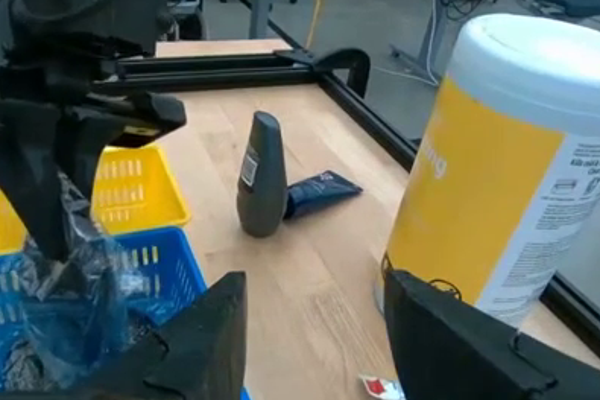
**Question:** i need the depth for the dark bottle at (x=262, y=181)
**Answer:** 39.6 cm

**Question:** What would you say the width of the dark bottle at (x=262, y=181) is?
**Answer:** 3.6 cm

